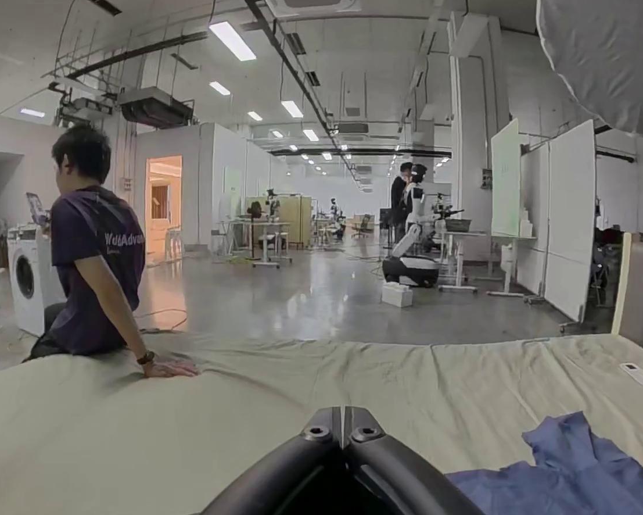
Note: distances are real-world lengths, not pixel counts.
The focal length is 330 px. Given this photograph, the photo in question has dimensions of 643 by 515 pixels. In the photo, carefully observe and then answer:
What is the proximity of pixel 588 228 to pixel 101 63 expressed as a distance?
285.97 inches

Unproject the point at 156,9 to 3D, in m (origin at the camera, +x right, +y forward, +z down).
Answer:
(-2.972, 4.316, -4.360)

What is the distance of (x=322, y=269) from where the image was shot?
525.3 cm

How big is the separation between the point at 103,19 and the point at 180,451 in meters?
7.643

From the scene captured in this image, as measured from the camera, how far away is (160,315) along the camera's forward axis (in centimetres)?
284.5

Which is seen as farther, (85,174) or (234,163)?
(234,163)

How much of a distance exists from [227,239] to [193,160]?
6.416 feet

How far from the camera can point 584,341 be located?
862 millimetres

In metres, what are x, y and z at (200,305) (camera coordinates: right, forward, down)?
(-1.252, 3.246, 0.486)

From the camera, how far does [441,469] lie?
0.431 metres

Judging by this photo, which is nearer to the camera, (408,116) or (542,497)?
(542,497)

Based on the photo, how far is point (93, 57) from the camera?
5280 mm

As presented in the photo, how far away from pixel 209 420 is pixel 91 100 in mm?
7753

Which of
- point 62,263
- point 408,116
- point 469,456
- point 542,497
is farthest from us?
point 408,116

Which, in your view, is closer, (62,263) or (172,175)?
(62,263)

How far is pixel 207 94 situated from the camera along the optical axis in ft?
23.182

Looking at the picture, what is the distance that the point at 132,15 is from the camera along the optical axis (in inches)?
175.26

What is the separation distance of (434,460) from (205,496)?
36.2 centimetres

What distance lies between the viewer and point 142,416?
1.862 ft

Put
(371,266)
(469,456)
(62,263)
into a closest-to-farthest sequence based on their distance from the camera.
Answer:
(469,456), (62,263), (371,266)

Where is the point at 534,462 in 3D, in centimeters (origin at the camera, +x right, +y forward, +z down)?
(35.0, 40.2, 34.2)

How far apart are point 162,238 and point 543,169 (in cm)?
726.7

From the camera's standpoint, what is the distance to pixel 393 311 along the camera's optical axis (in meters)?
2.996
